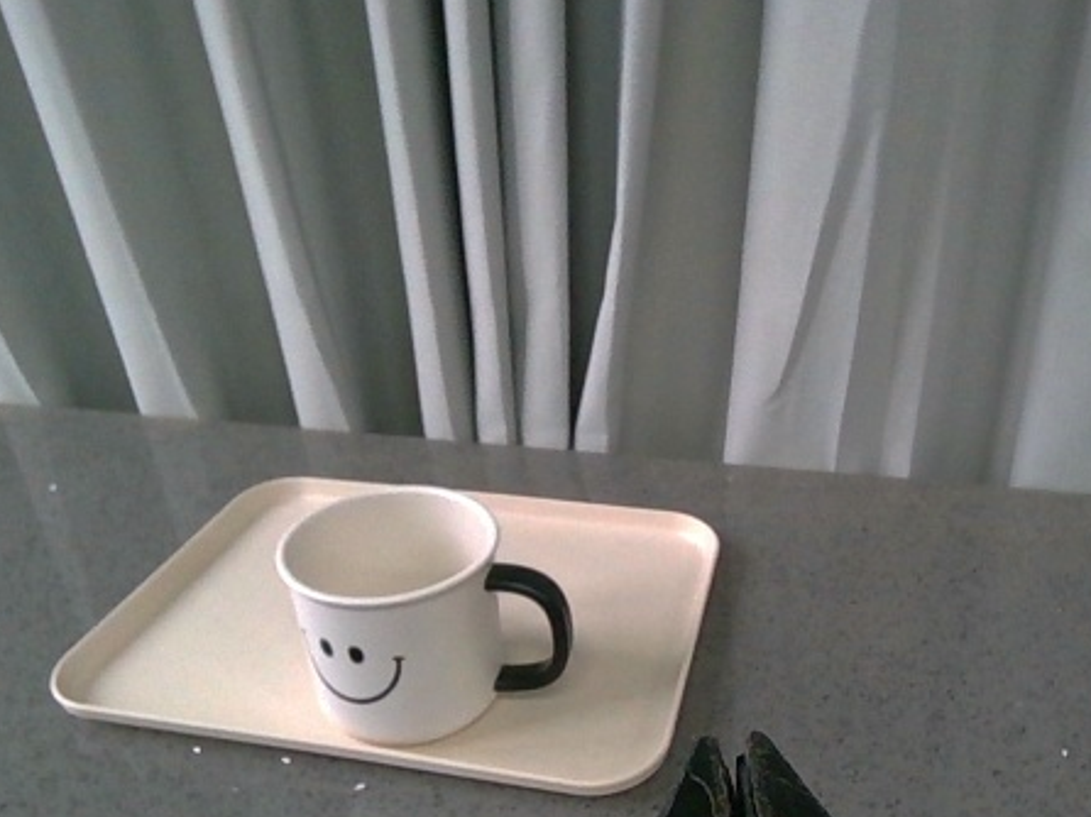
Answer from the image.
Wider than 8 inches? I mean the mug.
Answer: No
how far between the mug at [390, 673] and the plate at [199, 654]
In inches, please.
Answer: 5.9 inches
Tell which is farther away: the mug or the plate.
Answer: The plate
